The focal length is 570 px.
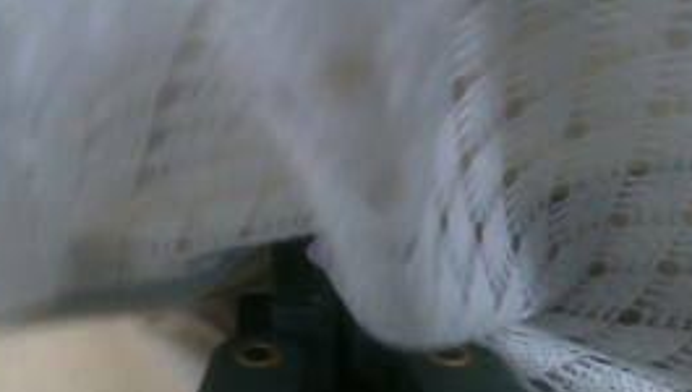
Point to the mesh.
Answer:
[500,105]

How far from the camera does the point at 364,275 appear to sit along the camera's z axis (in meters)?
0.087

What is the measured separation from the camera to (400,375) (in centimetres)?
7.3

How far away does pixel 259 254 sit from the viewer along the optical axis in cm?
10.3

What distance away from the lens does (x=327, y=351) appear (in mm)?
80

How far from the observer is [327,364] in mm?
80

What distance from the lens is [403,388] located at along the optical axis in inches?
2.80

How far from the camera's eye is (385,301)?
0.084m

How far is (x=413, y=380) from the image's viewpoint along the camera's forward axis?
6.9cm
